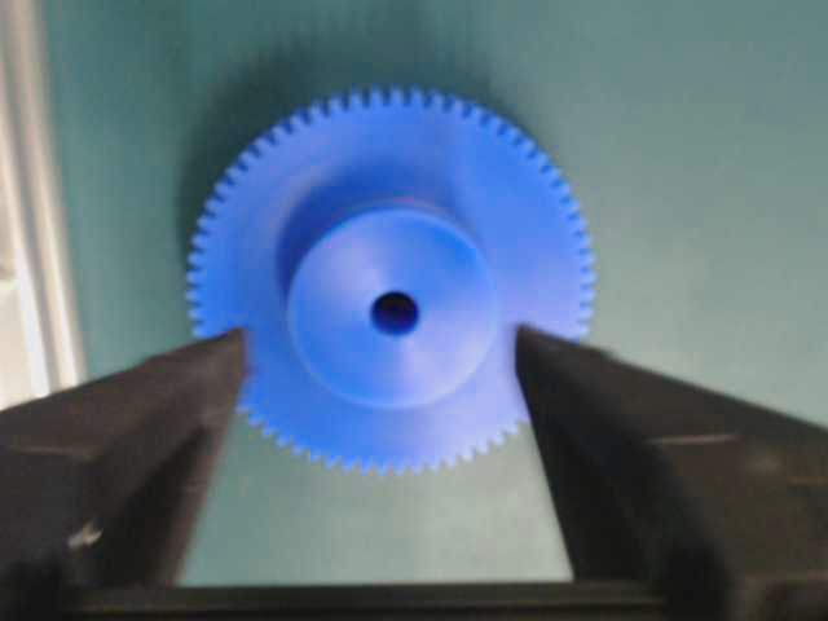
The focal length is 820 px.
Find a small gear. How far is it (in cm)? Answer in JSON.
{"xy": [391, 312], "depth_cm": 20.9}
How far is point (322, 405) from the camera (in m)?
0.221
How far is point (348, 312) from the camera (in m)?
0.203
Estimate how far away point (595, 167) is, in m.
0.215
